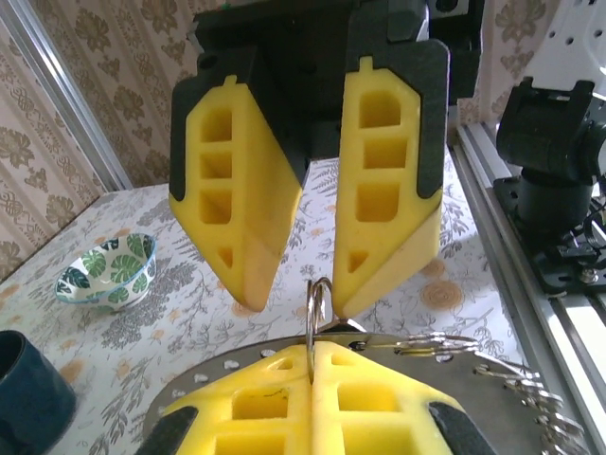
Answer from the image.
For the glossy blue mug to come late in a sideways sweep across the picture, which side should the sweep start on, right or left?
(1) right
(2) left
=> 1
Which edge of the photo, right or left, is the leaf-patterned bowl at x=112, y=275 nearer to?
(1) left
(2) right
=> 1
Imagine arms parked at each side of the frame. Which arm, left or right, would need to stretch less to reach the glossy blue mug?
(1) right
(2) left
=> 2
